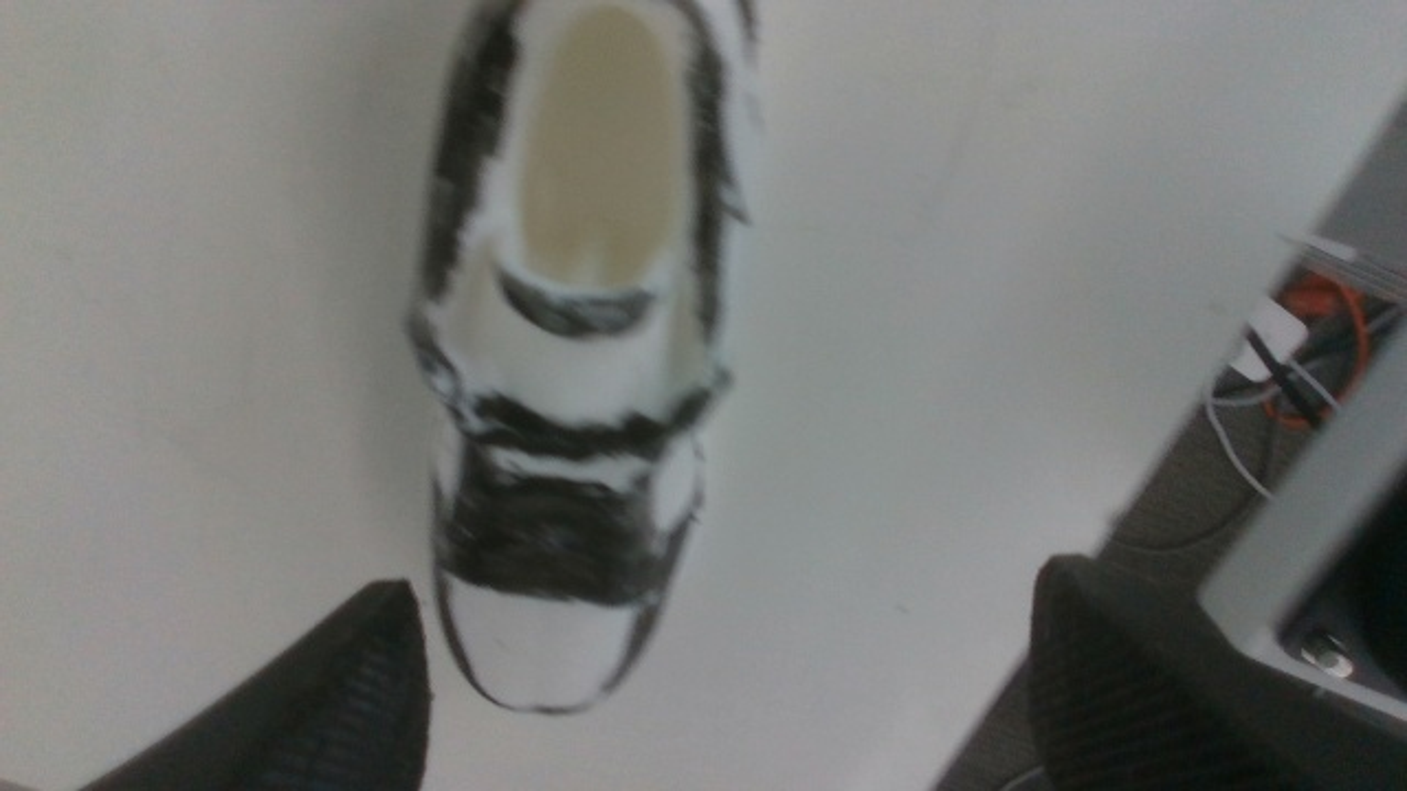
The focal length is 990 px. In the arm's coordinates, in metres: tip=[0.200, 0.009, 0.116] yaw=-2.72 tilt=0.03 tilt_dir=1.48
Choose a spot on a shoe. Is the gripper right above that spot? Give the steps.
Shoe: pixel (568, 458)
Spot straight below the gripper: (727, 353)
Gap right in the picture ≈ -0.026 m
Gap up in the picture ≈ 0.006 m, after correcting for the viewing angle (in raw pixels, the point is below the landing spot)
Picture right, in the arm's axes = (cos(yaw), sin(yaw)) = (cos(-2.72), sin(-2.72)) = (-0.912, -0.409)
Picture up, in the arm's axes = (-sin(yaw), cos(yaw)) = (0.409, -0.912)
Move = gap right * picture right + gap up * picture up = -0.026 * (-0.912, -0.409) + 0.006 * (0.409, -0.912) = (0.026, 0.005) m
Goal = tip + move = (0.200, 0.009) + (0.026, 0.005) = (0.226, 0.014) m
Length of the move = sqrt(0.026^2 + 0.005^2) = 0.026 m
Lined up (within 0.02 m)? 0.026 >= 0.02, so no
